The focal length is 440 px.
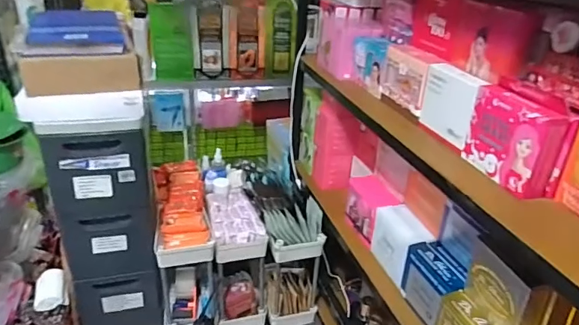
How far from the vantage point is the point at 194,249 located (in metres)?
1.073

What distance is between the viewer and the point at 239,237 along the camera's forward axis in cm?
113.7

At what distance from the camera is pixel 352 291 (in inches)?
52.28

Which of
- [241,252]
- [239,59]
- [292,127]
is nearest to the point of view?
[241,252]

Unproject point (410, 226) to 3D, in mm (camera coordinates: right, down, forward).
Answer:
(249, 132, 892)

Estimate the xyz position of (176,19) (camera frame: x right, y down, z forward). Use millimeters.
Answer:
(-469, -596, 1877)

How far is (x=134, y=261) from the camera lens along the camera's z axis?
1.091 meters

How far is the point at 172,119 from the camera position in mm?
1985

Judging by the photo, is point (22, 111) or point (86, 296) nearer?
point (22, 111)

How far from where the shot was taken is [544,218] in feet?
1.901

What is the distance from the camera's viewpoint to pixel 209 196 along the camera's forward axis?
1330 mm

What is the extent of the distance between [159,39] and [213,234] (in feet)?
3.602

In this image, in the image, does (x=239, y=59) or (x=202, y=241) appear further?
(x=239, y=59)

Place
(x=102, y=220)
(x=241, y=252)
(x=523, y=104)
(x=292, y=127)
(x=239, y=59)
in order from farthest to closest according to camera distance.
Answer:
(x=239, y=59) > (x=292, y=127) > (x=241, y=252) > (x=102, y=220) > (x=523, y=104)

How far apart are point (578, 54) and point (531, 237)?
0.249 meters

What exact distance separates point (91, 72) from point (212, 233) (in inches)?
18.68

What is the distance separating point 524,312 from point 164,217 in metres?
0.835

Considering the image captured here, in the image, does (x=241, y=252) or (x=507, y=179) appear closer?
(x=507, y=179)

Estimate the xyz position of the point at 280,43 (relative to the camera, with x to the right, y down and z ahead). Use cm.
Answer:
(-4.0, -52.7, 197.7)

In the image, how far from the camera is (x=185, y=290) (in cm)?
121.9

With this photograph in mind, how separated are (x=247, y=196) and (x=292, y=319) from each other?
1.251 ft

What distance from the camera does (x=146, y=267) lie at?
1.105 meters

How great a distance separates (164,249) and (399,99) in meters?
0.638
